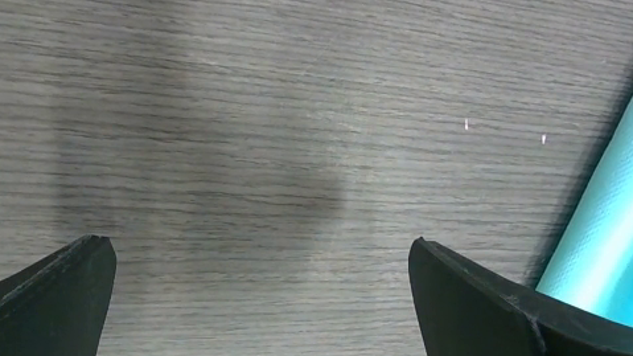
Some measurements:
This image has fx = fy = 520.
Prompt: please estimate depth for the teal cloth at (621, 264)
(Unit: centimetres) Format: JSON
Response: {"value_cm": 20.2}

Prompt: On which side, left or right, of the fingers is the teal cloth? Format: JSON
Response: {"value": "right"}

